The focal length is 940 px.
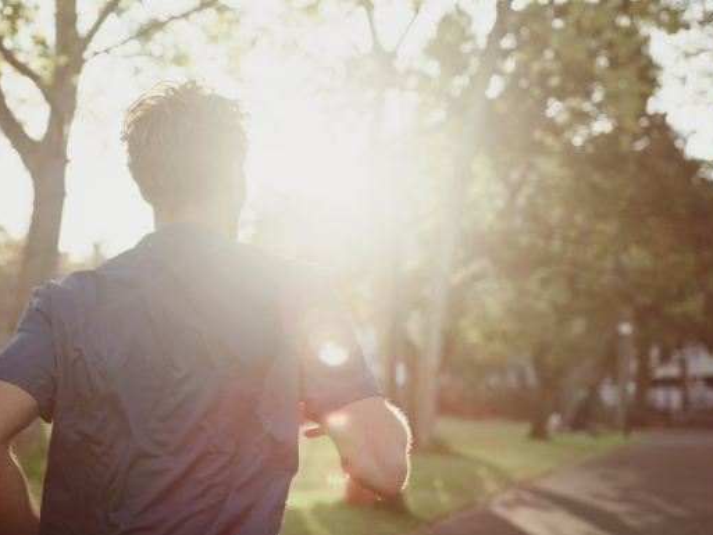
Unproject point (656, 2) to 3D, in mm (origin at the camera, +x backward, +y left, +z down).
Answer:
(-14123, -4473, -3956)

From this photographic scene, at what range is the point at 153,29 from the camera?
40.5 feet

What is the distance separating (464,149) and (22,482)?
12966 millimetres

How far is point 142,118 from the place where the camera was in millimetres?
1726

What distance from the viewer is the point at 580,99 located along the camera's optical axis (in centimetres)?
2217

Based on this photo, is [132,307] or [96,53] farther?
[96,53]

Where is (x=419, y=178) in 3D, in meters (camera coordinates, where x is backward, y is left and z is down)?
(-21.53, -1.43, -2.03)

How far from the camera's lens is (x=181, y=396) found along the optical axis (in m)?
1.57

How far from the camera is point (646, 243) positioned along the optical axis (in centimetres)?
2203

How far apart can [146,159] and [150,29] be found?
1119 cm

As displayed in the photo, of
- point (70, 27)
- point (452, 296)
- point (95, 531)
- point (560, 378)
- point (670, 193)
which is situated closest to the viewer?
point (95, 531)

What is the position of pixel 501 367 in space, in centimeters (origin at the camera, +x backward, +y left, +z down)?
(-6214, -951, 658)

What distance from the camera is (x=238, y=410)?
5.24 ft

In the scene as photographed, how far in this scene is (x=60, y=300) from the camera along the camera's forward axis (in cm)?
159

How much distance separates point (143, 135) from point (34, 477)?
34.2 ft

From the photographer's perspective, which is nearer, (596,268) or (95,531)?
(95,531)

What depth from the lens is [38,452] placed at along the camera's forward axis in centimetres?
1308

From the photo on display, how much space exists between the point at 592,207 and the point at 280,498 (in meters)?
21.2

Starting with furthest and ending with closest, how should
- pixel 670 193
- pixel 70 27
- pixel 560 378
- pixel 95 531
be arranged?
1. pixel 560 378
2. pixel 670 193
3. pixel 70 27
4. pixel 95 531

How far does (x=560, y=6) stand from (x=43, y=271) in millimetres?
8865

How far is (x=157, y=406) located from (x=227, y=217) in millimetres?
380

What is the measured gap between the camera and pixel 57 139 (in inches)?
503

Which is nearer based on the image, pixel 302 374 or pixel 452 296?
pixel 302 374
